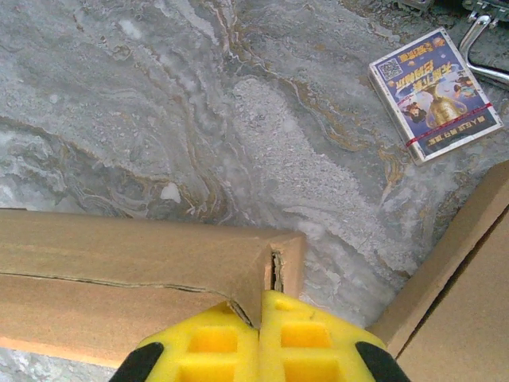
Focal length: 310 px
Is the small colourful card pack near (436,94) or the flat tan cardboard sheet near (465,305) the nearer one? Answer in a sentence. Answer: Comparing the small colourful card pack near (436,94) with the flat tan cardboard sheet near (465,305), the nearer to the camera is the flat tan cardboard sheet.
